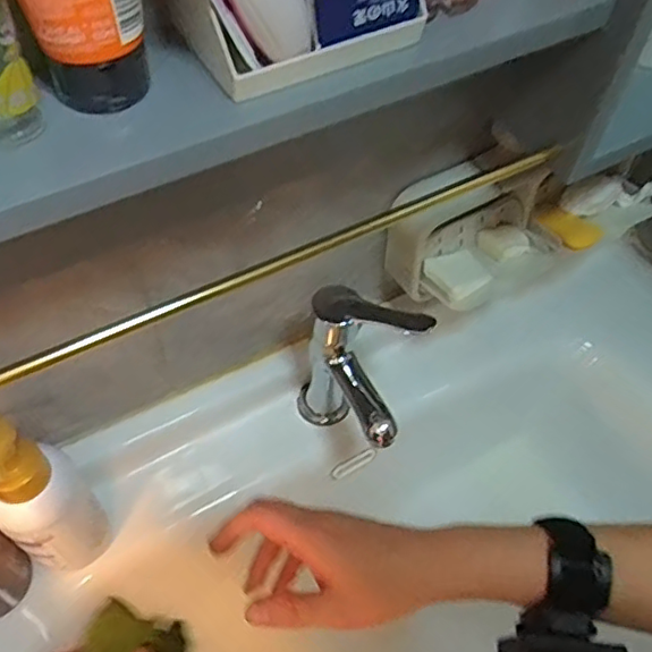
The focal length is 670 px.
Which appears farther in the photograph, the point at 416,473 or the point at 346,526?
the point at 416,473

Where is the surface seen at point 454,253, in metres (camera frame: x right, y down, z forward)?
(0.120, -0.066, 0.652)

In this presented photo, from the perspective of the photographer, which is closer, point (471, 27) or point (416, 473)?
point (471, 27)

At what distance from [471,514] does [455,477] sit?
0.157ft

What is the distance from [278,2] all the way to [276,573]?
34.1 cm

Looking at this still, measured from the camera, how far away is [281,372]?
0.671m

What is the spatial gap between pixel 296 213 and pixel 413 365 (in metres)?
0.221

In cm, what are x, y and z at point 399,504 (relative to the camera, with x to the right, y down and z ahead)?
(8.4, 20.3, 75.1)

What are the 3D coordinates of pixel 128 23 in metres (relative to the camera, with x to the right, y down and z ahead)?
(-0.092, -0.139, 0.330)

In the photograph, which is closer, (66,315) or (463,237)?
(66,315)

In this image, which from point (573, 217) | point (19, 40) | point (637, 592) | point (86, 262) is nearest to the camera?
point (19, 40)

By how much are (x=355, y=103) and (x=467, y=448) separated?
45.6 cm

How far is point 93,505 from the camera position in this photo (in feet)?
1.818

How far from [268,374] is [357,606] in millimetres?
313

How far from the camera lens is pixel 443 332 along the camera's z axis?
2.321 ft

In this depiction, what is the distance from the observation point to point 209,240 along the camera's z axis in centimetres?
54.9

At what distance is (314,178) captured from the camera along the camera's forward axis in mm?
583

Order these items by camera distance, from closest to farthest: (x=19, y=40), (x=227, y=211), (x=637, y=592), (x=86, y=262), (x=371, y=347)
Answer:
1. (x=19, y=40)
2. (x=637, y=592)
3. (x=86, y=262)
4. (x=227, y=211)
5. (x=371, y=347)

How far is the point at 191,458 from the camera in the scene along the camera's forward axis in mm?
664

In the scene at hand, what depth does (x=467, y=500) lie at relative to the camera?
74.5cm

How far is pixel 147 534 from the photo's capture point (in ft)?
2.173

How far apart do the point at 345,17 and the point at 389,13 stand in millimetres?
26

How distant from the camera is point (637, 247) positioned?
32.60 inches
